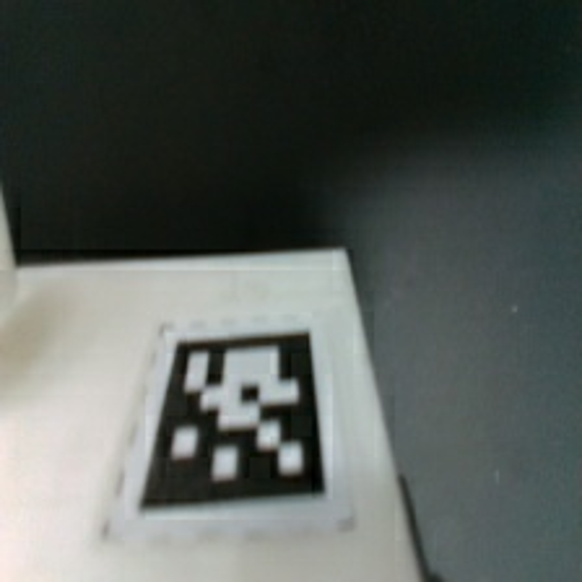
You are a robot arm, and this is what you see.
Q: What depth does the camera see the spot at (430, 401) at in centimeters? Digits only.
A: 10.5
Q: What depth does the camera see the spot at (365, 172) at in centimeters? Digits only.
A: 9.0
Q: What depth does the camera see the spot at (557, 344) at in centimeters? Digits only.
A: 10.4
Q: What depth does the camera see the spot at (378, 68) at in centimeters? Digits only.
A: 8.5
Q: What depth does the camera see the spot at (84, 66) at in centimeters? Digits only.
A: 8.1
Q: What depth does the camera see the spot at (50, 113) at in centimeters? Digits only.
A: 8.3
Q: In this image, is the spot at (328, 66) over 4 cm away from the camera? Reply YES or NO.
A: YES
